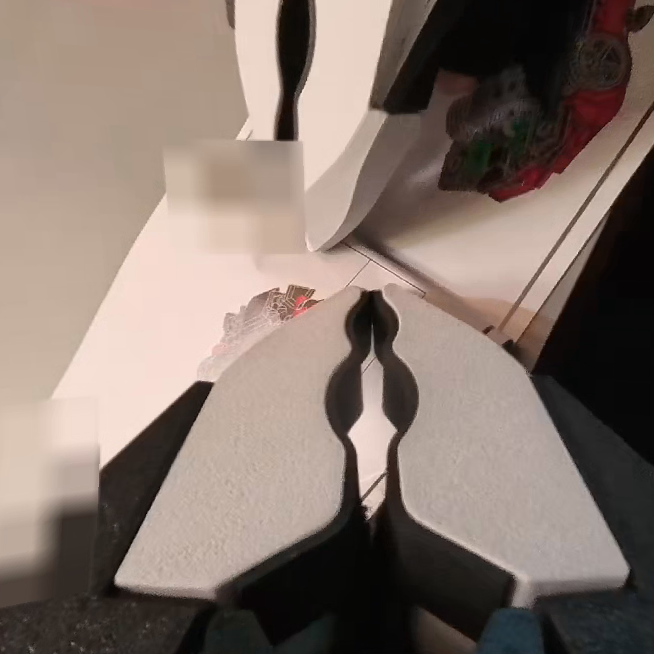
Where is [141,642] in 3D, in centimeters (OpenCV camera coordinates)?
(-2.0, 3.4, 6.1)

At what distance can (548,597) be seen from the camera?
60 millimetres

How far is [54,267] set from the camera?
0.232 m

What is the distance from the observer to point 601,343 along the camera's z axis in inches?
5.23

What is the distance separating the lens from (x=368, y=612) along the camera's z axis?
0.137m

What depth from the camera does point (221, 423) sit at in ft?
0.292

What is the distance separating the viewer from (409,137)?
12.1 centimetres

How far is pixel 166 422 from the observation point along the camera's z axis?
0.090m

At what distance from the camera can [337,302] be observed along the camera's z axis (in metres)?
0.119

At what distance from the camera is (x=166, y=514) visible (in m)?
0.075
